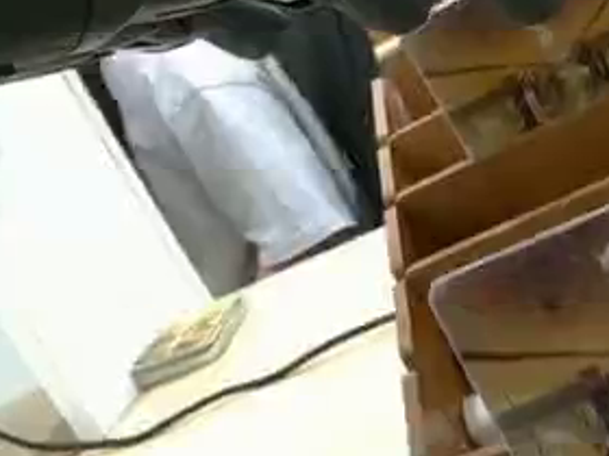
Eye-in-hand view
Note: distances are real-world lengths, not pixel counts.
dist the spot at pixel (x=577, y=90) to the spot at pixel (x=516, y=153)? 1.8 cm
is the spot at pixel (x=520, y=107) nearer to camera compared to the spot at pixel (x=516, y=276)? nope
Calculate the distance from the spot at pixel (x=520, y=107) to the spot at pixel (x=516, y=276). 7.1 cm
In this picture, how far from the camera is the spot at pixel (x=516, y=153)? 19.3 cm
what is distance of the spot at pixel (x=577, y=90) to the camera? 18.5 cm
